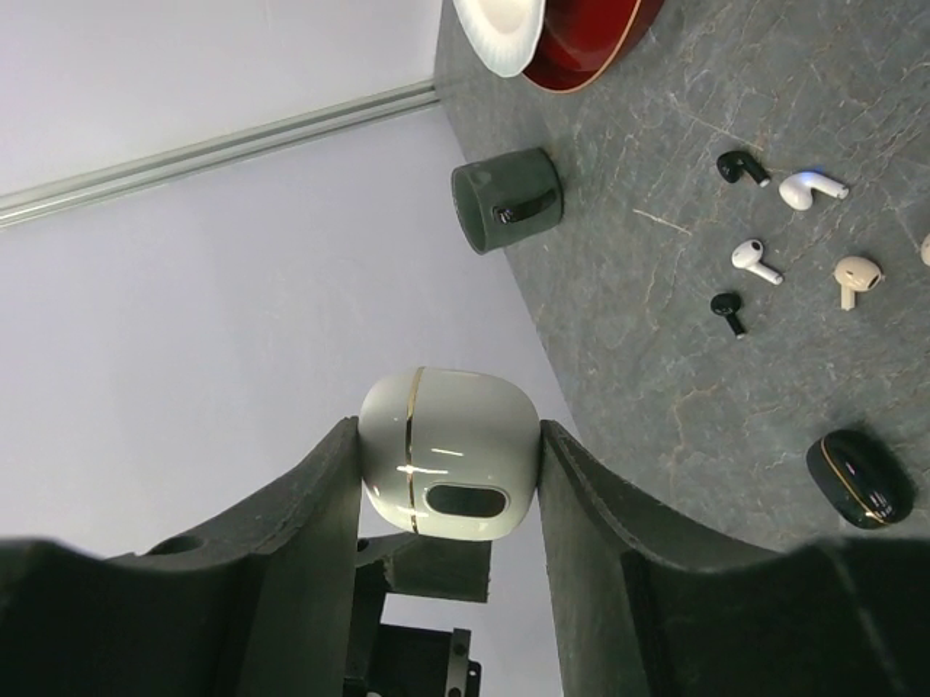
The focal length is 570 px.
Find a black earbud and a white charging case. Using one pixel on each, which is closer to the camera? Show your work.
Black earbud: pixel (731, 163), depth ~ 31.9 cm
White charging case: pixel (451, 436), depth ~ 12.7 cm
Compare the depths: 12.7 < 31.9
Answer: white charging case
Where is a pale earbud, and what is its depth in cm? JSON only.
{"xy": [795, 189], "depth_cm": 28.2}
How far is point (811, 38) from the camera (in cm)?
25.8
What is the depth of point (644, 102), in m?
0.388
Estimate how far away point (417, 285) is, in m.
0.850
